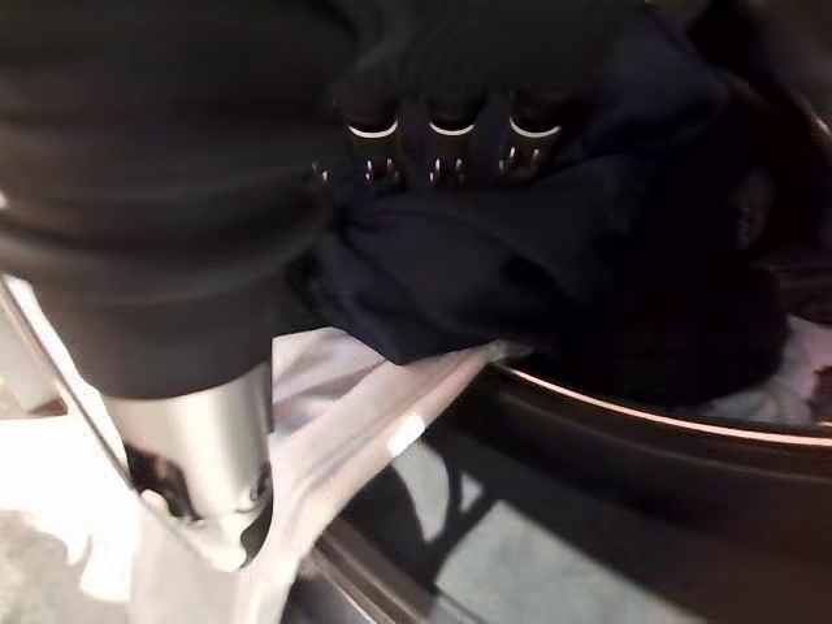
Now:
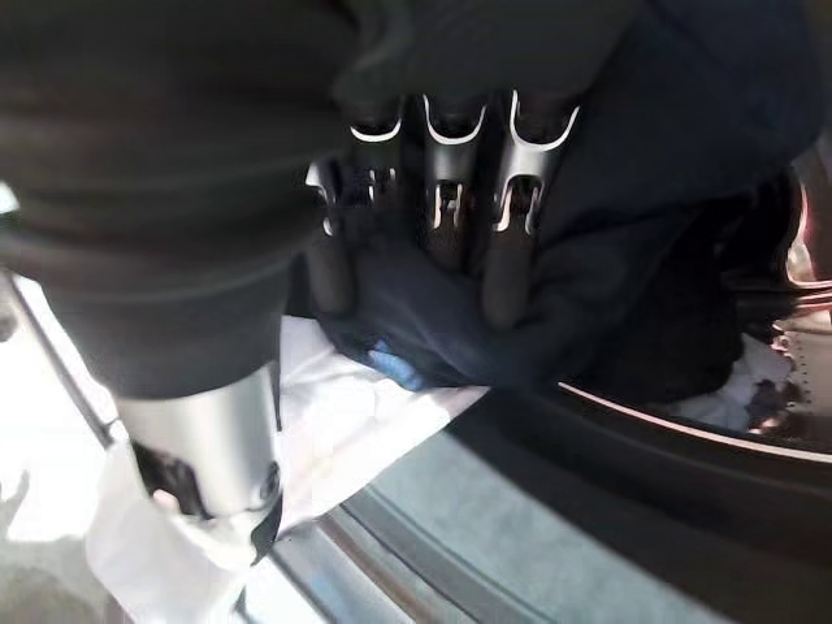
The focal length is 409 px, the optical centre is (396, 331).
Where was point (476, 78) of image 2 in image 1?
on the gripper
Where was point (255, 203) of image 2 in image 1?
on the gripper
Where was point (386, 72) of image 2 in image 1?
on the gripper
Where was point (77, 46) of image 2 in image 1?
on the gripper
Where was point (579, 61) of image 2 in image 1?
on the gripper
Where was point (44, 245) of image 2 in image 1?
on the gripper
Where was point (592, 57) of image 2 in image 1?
on the gripper
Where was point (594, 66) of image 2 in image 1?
on the gripper
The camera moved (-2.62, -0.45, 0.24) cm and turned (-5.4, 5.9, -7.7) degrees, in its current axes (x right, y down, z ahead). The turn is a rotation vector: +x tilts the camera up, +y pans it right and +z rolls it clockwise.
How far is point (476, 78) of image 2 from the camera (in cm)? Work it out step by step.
Same point in image 1: it moves with the camera, so can't triangulate
Depth by eye ≈ 6.0 cm
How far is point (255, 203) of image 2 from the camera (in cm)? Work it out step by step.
Same point in image 1: it moves with the camera, so can't triangulate
Depth by eye ≈ 5.7 cm
